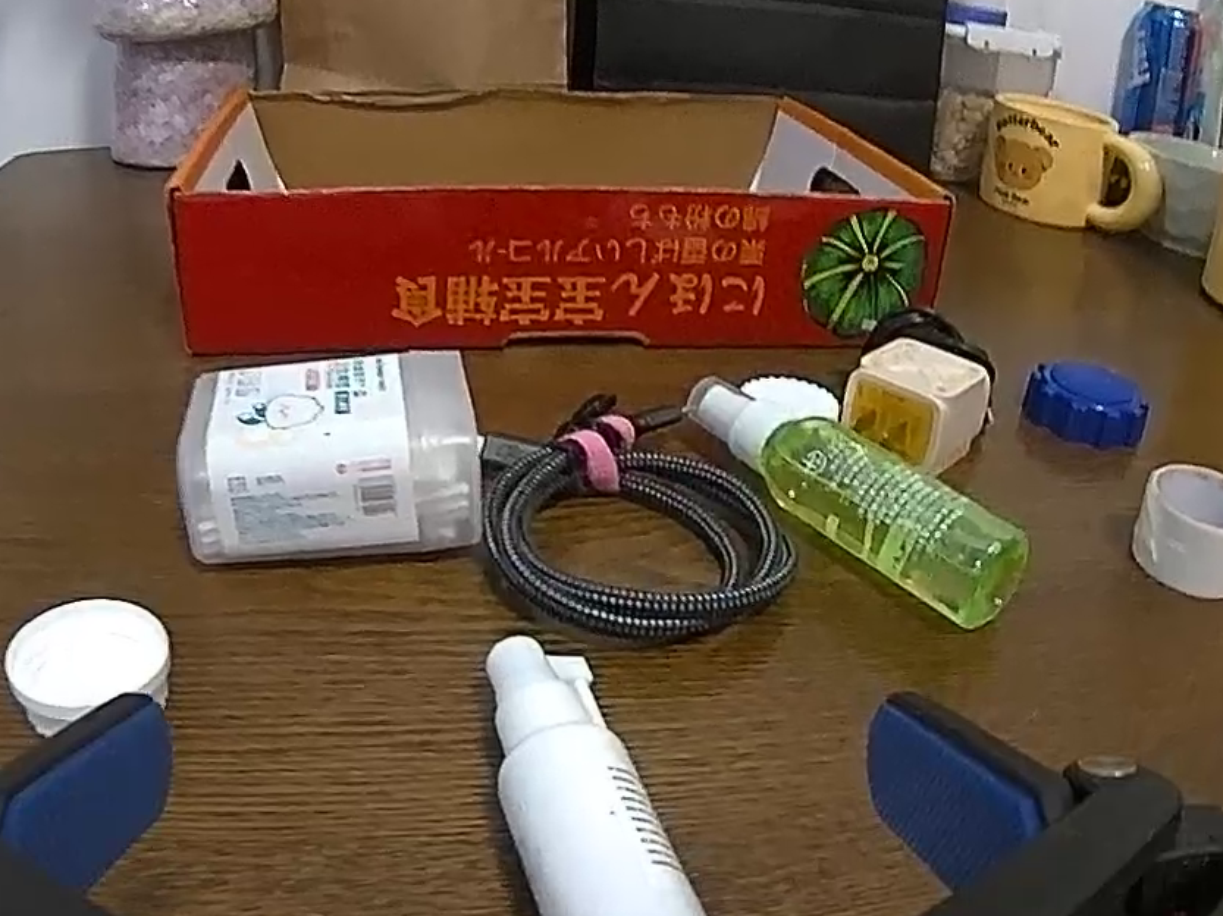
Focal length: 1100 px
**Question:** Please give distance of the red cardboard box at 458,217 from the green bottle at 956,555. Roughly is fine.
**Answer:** about 0.23 m

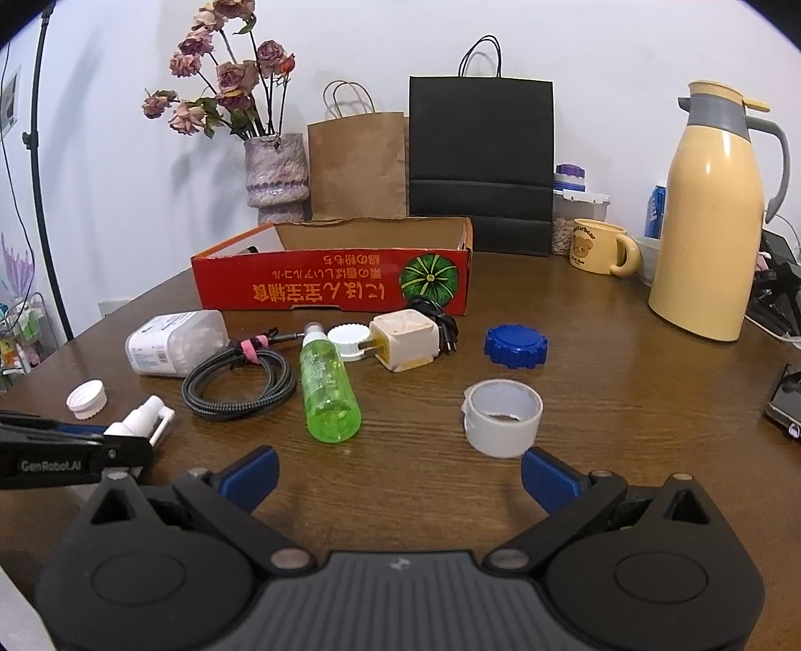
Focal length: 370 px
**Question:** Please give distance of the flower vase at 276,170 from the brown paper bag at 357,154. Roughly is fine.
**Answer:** about 0.16 m

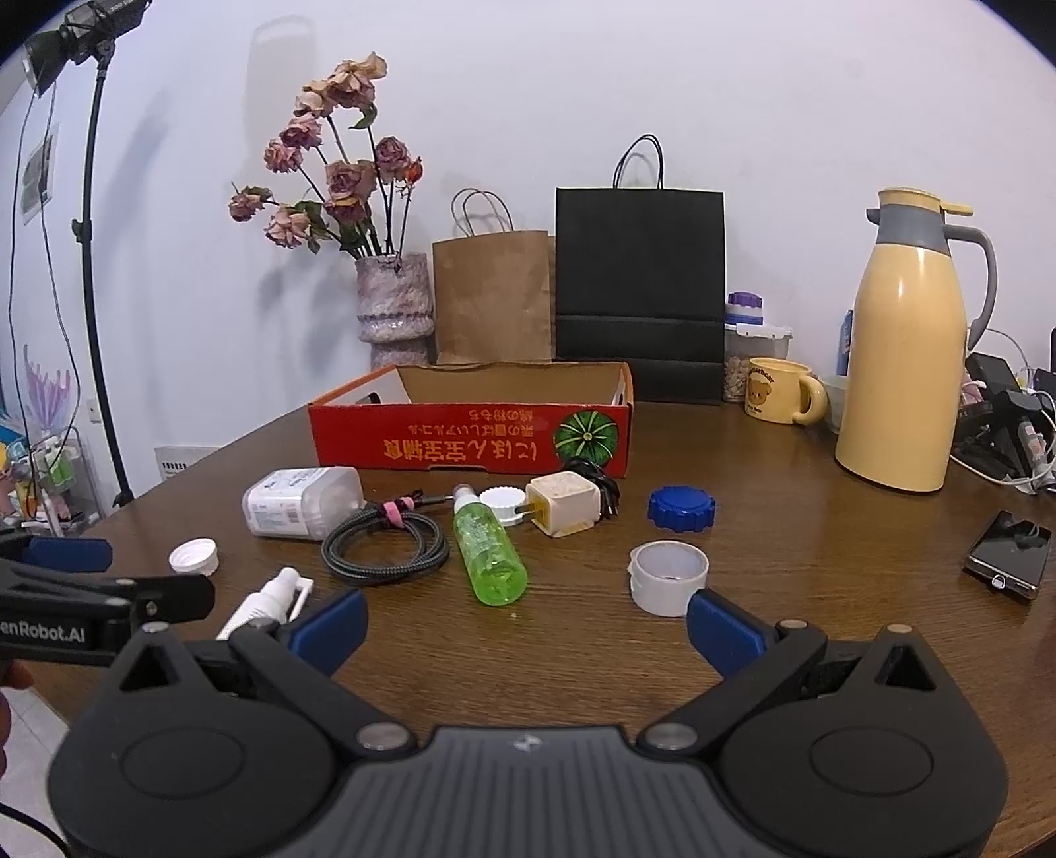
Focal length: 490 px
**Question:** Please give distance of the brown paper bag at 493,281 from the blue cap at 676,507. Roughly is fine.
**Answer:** about 0.55 m

